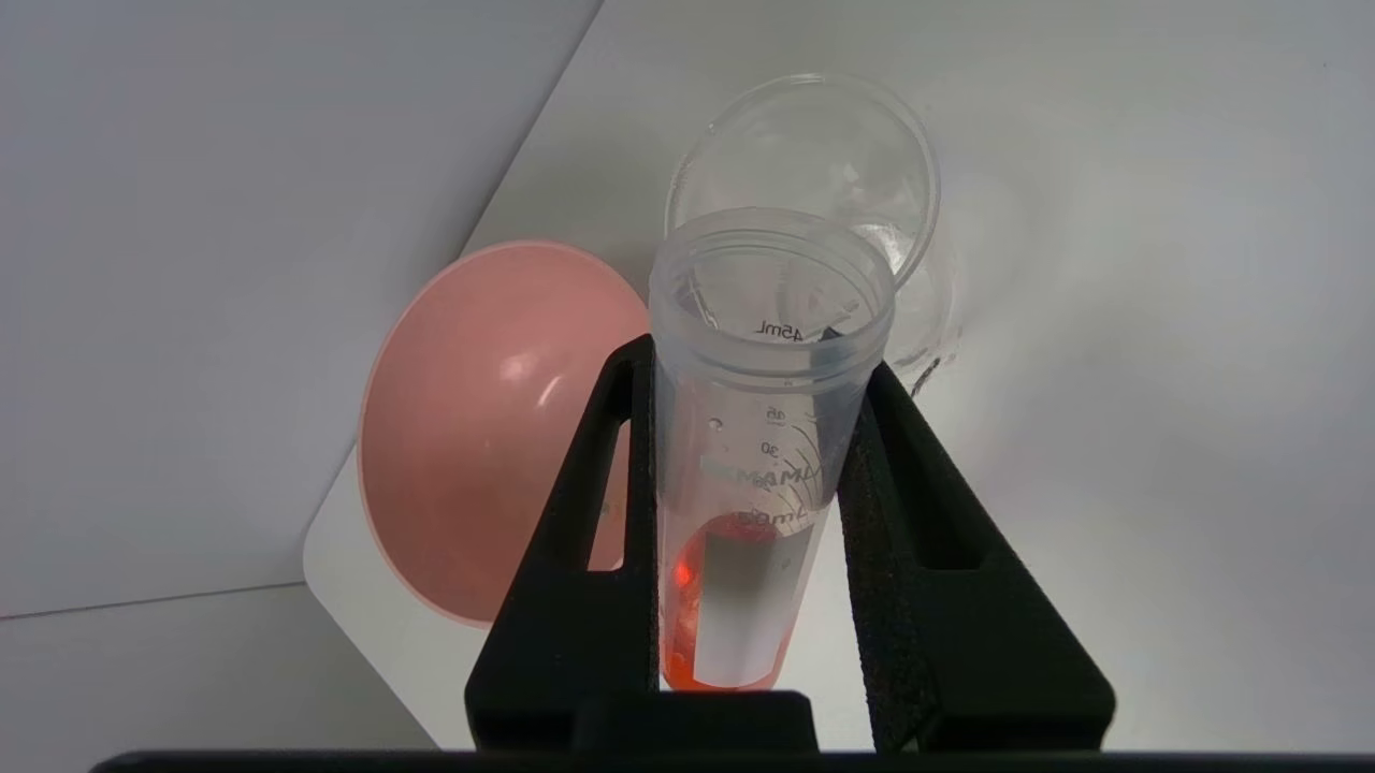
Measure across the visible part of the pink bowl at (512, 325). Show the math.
Physical size ≈ 14.8 cm
Edges: (392, 567), (564, 245)
Size in pixels = √((564 - 392)² + (567 - 245)²) = 365 px
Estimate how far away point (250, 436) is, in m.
0.35
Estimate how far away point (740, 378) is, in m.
0.10
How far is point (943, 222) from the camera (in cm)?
28.6
